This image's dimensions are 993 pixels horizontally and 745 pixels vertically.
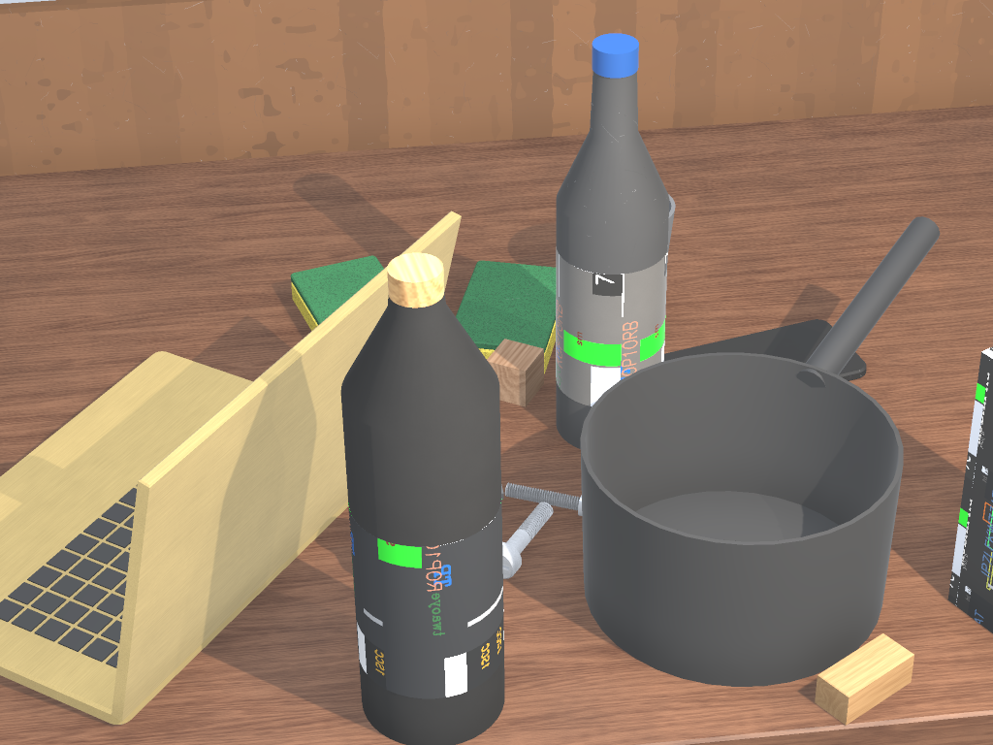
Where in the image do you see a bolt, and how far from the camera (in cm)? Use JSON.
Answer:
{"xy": [544, 497], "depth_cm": 149.1}

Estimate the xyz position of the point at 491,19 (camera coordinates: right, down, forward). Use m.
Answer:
(-0.005, -0.299, 1.857)

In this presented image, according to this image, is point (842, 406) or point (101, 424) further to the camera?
point (101, 424)

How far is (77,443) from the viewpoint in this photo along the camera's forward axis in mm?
1546

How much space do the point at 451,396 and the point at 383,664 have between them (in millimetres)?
194

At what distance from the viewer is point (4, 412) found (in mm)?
1599

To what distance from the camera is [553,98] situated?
1.91m

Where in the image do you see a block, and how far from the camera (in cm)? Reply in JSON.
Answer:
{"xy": [518, 371], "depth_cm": 158.0}

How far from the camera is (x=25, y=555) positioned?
4.742 feet

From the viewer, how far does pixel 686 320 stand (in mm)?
1685

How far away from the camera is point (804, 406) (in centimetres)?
144.8

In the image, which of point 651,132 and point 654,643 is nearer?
point 654,643

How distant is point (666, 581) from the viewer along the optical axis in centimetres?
131.7

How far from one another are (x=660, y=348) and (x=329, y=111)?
1.622 feet

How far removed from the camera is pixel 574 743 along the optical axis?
1.31m

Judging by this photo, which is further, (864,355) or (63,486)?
(864,355)

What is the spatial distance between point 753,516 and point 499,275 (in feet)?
1.06

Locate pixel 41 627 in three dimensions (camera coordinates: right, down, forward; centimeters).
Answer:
(-28.8, 16.1, 138.5)

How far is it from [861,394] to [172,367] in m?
0.52
